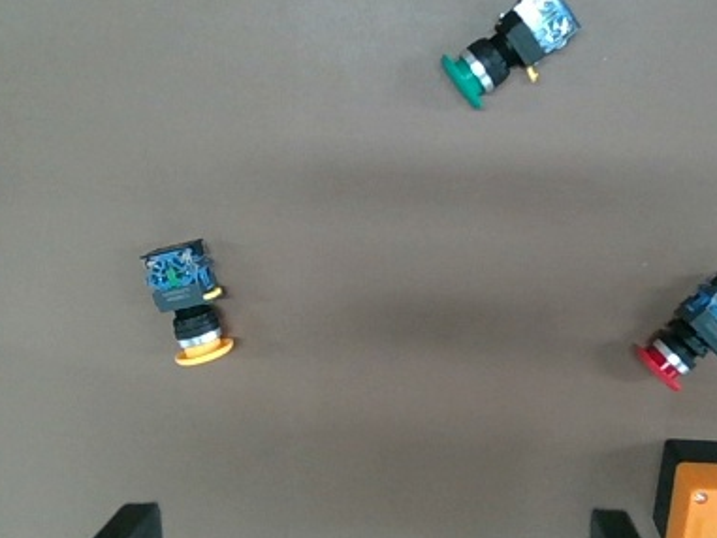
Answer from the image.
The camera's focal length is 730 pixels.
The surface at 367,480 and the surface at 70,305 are 24.4 cm apart.
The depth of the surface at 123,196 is 49.9 cm.
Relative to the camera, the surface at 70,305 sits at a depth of 52.7 cm.
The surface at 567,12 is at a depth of 40.5 cm.
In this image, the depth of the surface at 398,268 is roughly 48.9 cm.
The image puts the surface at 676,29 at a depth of 42.3 cm.
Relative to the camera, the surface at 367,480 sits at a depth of 53.7 cm.
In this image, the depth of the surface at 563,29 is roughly 40.7 cm.
